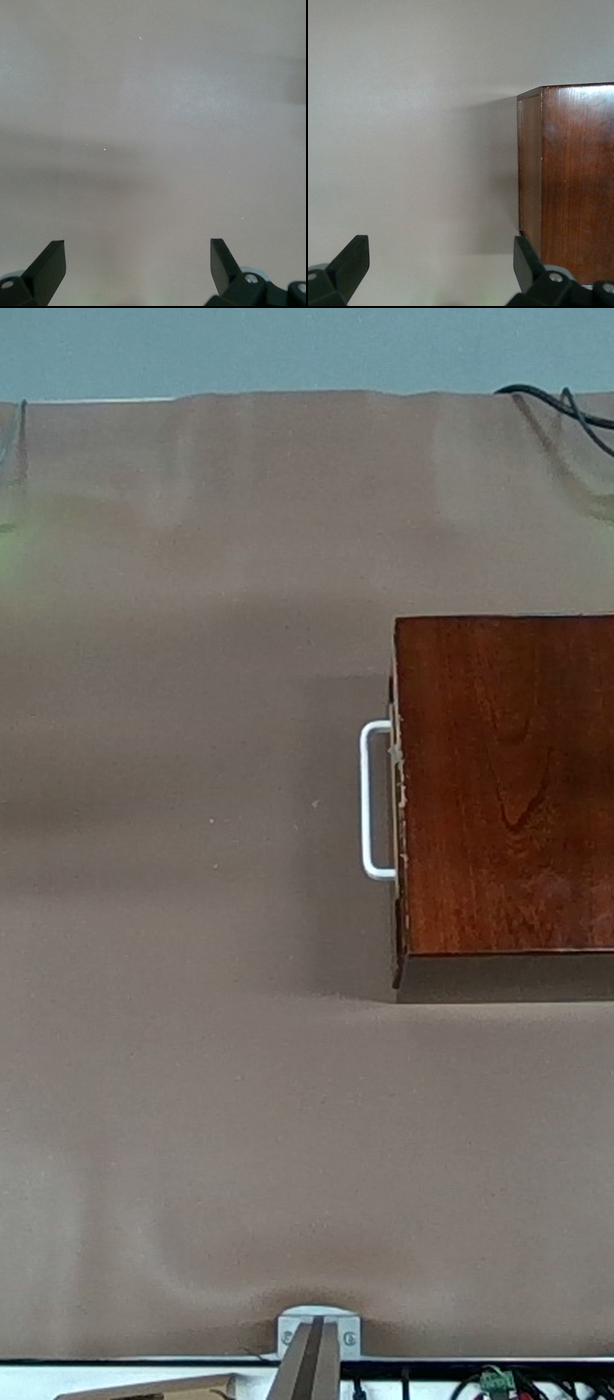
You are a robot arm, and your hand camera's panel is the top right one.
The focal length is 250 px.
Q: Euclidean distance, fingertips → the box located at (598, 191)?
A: About 0.335 m
